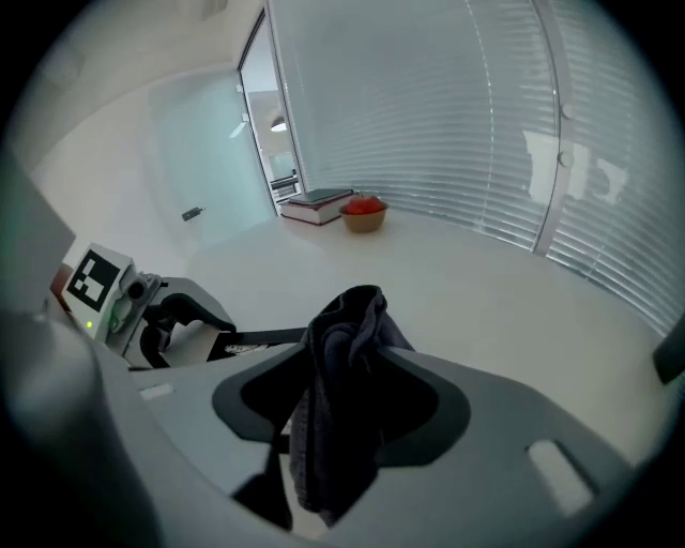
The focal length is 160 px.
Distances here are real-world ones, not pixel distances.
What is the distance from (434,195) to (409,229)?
0.17 metres

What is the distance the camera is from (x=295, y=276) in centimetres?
26.6

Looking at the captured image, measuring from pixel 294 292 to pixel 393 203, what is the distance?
1.549 ft

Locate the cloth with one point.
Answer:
(343, 396)

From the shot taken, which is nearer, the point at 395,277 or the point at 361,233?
the point at 395,277

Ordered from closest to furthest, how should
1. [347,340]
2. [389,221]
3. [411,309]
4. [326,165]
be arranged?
1. [347,340]
2. [411,309]
3. [389,221]
4. [326,165]

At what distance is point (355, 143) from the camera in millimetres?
516

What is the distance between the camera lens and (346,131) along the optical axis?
1.678 ft

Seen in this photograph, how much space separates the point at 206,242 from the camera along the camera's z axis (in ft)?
4.50

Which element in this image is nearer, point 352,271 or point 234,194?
point 352,271

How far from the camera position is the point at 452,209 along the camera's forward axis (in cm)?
38.2

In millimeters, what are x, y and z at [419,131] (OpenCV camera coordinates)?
(207, -374, 335)

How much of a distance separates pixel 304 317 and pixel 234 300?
0.460 feet

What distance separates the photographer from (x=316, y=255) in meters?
0.31

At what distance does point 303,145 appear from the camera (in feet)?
2.47

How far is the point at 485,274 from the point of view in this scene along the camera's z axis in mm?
202

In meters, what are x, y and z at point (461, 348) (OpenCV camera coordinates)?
(0.117, 0.078, 0.128)

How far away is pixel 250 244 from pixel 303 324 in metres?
0.36
